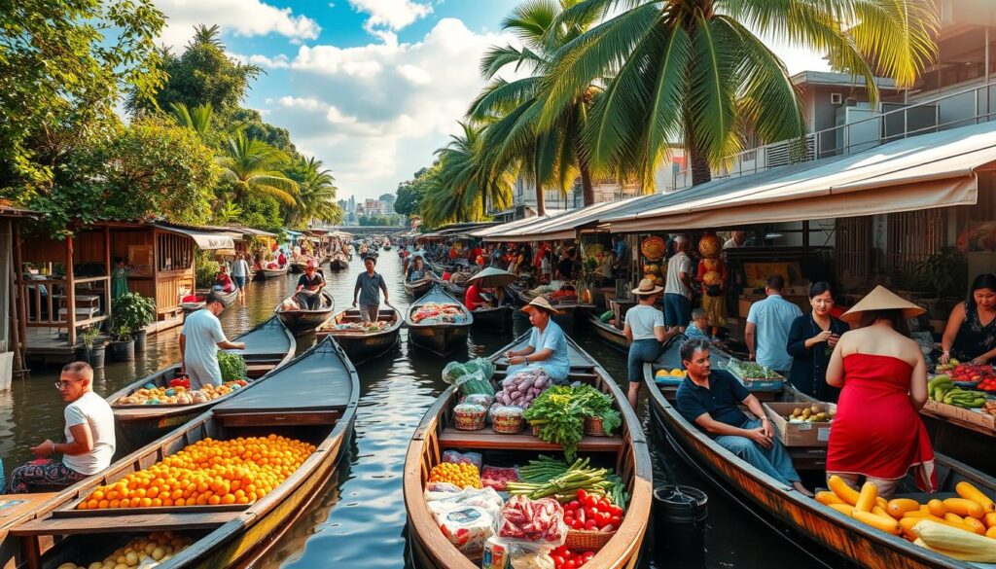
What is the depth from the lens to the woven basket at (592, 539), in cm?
395.5
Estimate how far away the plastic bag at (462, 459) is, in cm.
567.0
